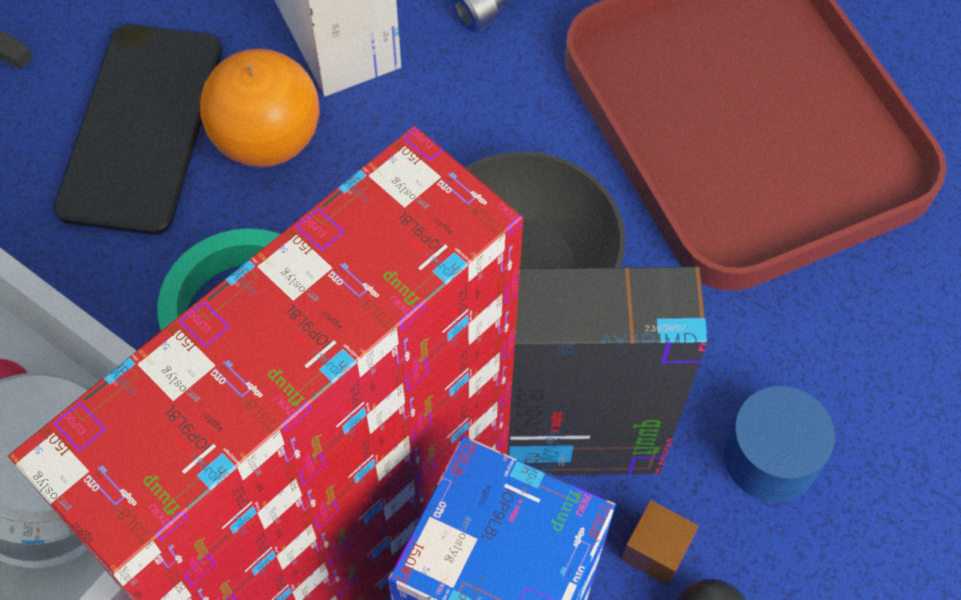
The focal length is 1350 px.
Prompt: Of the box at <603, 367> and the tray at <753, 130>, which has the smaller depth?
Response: box

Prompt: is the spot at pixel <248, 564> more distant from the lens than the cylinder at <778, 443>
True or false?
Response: False.

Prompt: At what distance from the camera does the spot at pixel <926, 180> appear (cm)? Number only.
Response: 84.6

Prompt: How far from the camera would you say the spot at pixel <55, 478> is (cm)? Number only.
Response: 44.9

